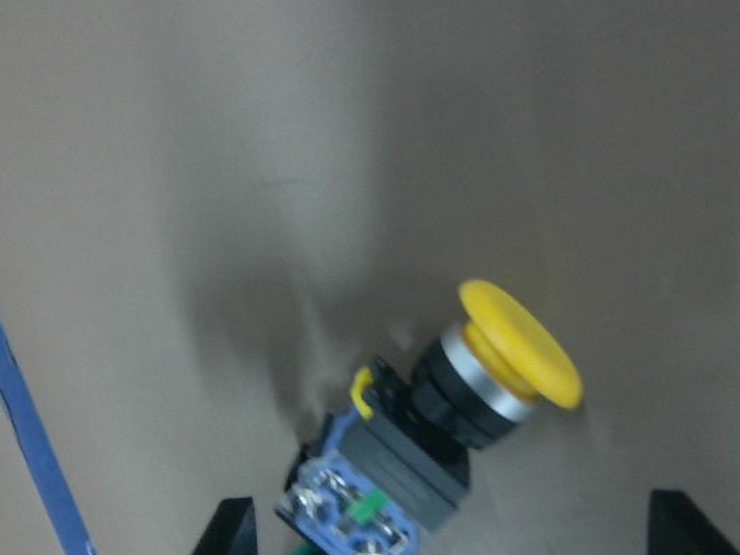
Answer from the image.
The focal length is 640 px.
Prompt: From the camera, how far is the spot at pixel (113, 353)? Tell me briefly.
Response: About 18.4 cm.

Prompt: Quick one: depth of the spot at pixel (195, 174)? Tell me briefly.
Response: Maybe 17.1 cm.

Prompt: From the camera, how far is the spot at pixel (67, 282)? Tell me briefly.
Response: It's 18.0 cm away.

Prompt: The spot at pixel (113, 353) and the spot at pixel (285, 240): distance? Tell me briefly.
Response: 5.9 cm

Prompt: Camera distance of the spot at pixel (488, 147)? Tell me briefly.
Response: I'd say 16.4 cm.

